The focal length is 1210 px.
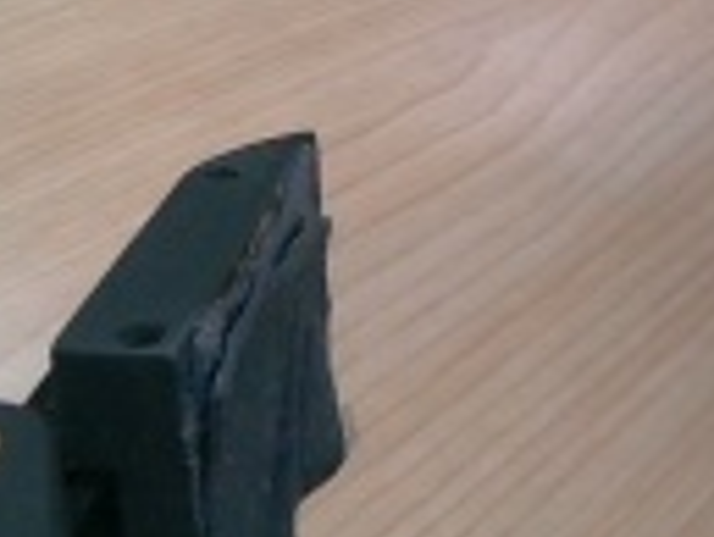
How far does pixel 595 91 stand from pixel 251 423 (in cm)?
19.8

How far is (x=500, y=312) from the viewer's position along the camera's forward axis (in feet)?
0.760

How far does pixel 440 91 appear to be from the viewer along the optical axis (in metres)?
0.255

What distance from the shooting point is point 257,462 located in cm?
8.7

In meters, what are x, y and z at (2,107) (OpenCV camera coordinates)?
(-0.063, -0.029, 0.227)

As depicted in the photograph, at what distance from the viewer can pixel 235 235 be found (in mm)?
88

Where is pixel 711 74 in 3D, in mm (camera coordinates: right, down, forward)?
(85, -47, 279)

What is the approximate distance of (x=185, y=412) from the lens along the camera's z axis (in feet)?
0.244

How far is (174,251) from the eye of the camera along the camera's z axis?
86 mm

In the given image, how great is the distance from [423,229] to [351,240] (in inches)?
0.60

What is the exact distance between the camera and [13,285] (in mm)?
211

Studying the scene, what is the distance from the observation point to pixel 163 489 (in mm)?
76

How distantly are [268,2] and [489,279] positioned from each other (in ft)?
0.248

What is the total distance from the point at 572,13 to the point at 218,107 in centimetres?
9.0

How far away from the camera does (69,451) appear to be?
7.7cm

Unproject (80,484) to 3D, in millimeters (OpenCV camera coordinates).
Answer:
(-16, 13, 76)

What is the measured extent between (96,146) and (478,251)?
74 millimetres

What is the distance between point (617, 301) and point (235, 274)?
0.168 metres
